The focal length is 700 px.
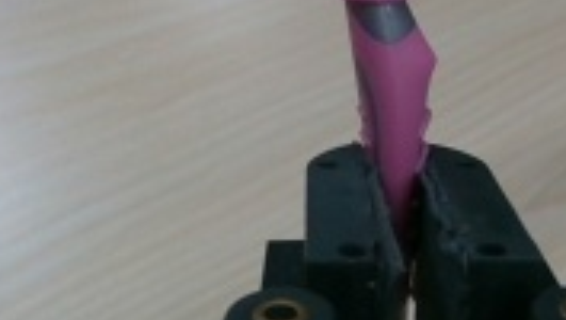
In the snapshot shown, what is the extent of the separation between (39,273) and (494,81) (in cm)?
23.2

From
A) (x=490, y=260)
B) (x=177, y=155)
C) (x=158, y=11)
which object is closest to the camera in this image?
(x=490, y=260)

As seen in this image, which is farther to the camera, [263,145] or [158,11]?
[158,11]

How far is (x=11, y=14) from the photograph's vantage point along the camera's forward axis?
16.14 inches

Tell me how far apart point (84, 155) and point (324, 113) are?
111 millimetres

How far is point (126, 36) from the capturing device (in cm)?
39.0

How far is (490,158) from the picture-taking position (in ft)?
1.00

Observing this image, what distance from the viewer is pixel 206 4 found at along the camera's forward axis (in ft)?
1.36

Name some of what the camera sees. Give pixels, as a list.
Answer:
- toothbrush (382, 43)

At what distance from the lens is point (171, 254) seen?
0.27 metres

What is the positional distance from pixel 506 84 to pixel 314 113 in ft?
0.34

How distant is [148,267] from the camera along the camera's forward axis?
0.27 meters

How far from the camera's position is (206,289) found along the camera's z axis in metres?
0.26

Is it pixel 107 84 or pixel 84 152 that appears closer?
pixel 84 152

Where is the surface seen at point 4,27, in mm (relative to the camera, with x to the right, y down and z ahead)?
(-155, -74, 400)

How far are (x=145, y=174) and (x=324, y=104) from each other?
0.09m

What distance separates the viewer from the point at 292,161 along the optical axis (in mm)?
307

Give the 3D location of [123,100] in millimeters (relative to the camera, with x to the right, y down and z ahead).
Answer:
(-77, -29, 344)
